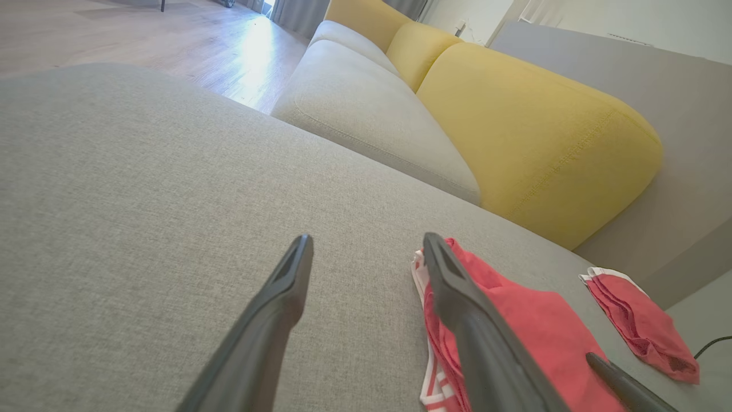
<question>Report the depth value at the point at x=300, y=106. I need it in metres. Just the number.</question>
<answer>0.585</answer>
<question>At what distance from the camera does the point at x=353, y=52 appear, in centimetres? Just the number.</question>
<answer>129.3</answer>
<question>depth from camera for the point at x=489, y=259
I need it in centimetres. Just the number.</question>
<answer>34.6</answer>
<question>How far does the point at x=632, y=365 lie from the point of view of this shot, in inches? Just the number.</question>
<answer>13.0</answer>
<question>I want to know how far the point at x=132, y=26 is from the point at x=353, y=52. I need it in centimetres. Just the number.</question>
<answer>108.1</answer>
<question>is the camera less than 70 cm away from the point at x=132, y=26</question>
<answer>nope</answer>
